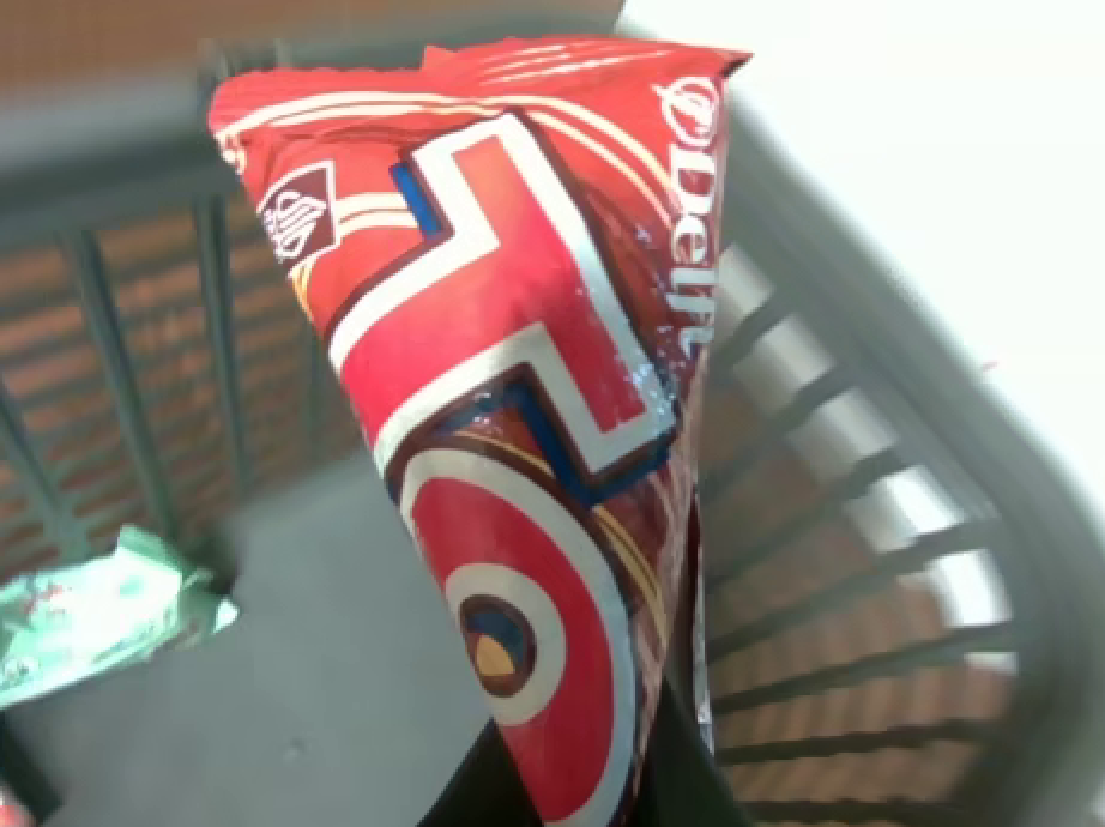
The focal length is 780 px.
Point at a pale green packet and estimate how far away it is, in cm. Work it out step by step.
Location: (77, 622)
Edge pixels: (30, 575), (70, 683)
Size in pixels = √((70 − 30)² + (683 − 575)²) = 115 px
Physical size ≈ 4.9 cm
Depth = focal length × physical size / size in pixels = 780 × 4.9 / 115 = 33.2 cm
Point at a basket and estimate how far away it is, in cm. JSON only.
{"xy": [77, 387], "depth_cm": 25.7}
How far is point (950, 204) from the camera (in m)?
0.44
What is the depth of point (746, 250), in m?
0.29
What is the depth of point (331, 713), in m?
0.37
